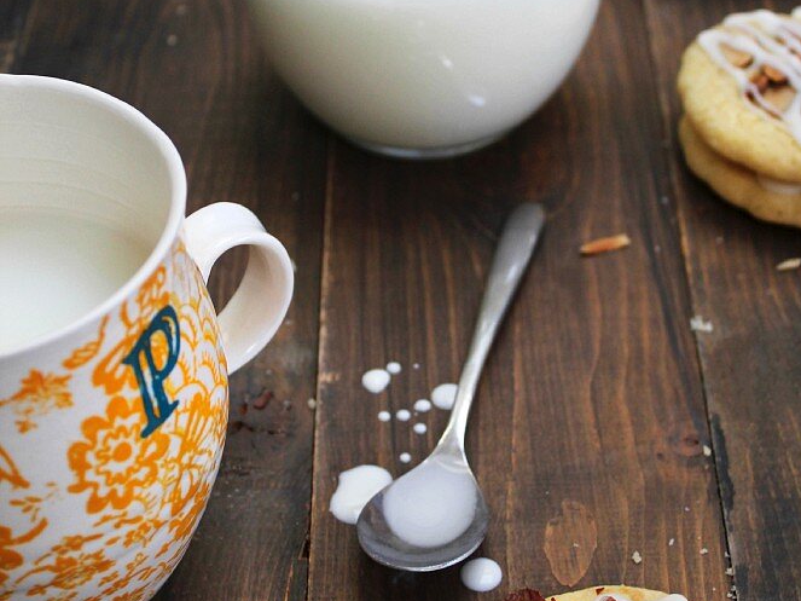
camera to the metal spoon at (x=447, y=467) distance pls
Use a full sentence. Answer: The z-distance from the camera to the metal spoon at (x=447, y=467) is 52 cm.
